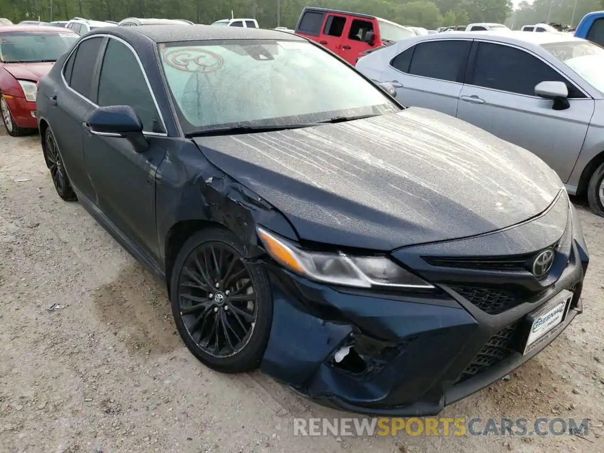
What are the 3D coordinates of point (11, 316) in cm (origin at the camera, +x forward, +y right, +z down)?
(281, -174, 54)

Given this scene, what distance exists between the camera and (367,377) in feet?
5.60

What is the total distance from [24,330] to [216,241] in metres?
1.43

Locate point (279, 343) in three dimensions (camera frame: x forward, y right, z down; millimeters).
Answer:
(1820, -87, 454)

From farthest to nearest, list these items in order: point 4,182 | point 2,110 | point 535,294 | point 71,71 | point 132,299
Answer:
point 2,110
point 4,182
point 71,71
point 132,299
point 535,294

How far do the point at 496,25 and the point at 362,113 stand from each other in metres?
20.3

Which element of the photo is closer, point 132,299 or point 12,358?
point 12,358

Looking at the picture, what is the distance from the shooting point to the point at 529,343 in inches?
74.2

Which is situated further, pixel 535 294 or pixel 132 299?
pixel 132 299

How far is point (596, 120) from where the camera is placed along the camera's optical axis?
4.03 metres

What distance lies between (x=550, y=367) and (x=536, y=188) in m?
0.95

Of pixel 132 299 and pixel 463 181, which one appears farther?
pixel 132 299

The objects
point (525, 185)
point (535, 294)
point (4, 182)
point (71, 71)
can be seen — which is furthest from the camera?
point (4, 182)

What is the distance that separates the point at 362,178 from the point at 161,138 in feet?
3.52

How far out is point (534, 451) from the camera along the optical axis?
6.48 feet

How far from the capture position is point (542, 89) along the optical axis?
416cm

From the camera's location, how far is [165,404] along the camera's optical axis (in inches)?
86.4

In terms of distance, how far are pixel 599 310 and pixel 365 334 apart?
2017 mm

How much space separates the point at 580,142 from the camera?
413 centimetres

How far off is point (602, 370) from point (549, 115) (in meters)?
2.66

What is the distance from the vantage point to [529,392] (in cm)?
227

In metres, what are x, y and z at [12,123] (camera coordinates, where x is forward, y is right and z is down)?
(6.80, -4.20, -1.49)

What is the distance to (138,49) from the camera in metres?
2.71
